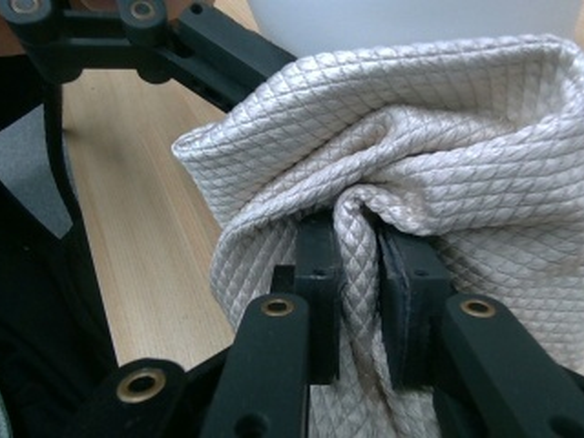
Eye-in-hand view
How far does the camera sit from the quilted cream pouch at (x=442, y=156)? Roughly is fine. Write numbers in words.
seven centimetres

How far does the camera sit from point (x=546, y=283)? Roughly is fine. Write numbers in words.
eight centimetres

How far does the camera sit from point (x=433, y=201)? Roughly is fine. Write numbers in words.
eight centimetres

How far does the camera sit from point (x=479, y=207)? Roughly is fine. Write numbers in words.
seven centimetres

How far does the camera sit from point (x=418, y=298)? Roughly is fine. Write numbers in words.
seven centimetres

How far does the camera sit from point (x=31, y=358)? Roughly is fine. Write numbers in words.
twenty-five centimetres

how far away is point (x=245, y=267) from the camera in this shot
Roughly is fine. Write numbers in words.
ten centimetres

